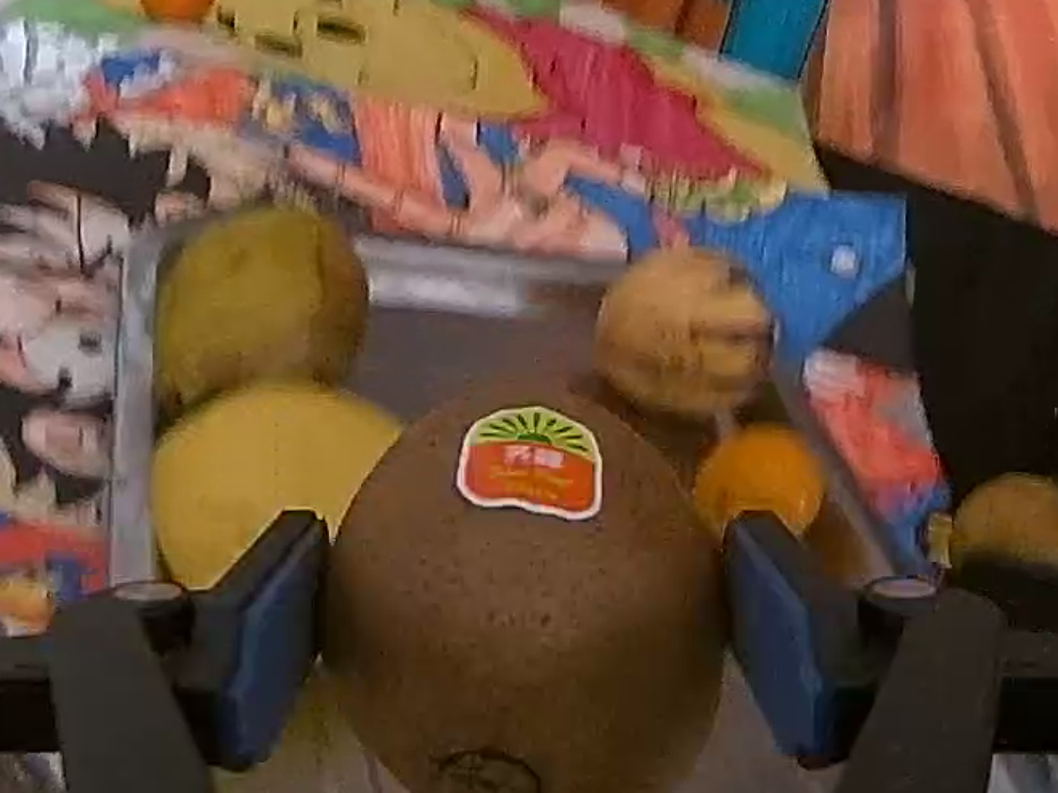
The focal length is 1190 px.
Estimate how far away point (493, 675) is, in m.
0.12
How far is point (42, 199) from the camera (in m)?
0.35
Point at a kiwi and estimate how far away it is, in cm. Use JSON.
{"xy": [529, 662], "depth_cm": 12.0}
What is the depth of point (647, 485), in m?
0.14
